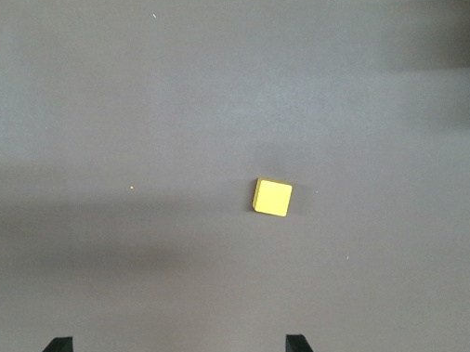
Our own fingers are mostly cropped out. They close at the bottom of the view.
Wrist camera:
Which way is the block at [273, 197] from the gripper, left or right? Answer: right
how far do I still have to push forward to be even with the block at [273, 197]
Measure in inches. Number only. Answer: 15.9
